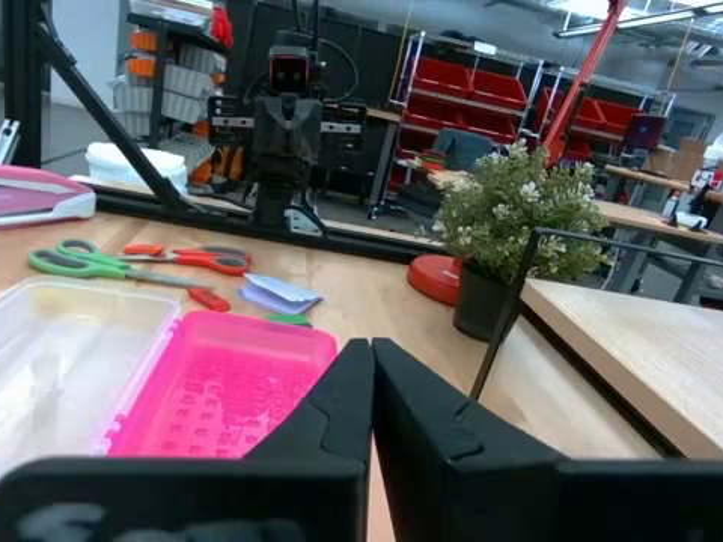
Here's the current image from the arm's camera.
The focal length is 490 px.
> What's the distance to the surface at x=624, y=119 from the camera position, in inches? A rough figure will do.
171 inches
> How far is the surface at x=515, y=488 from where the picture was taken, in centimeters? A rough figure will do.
4 centimeters
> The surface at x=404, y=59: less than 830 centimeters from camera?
yes
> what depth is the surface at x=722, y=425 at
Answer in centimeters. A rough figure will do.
19 centimeters
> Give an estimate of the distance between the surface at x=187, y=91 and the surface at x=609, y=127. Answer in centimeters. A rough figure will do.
349 centimeters
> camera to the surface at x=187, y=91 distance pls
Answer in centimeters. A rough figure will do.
265 centimeters
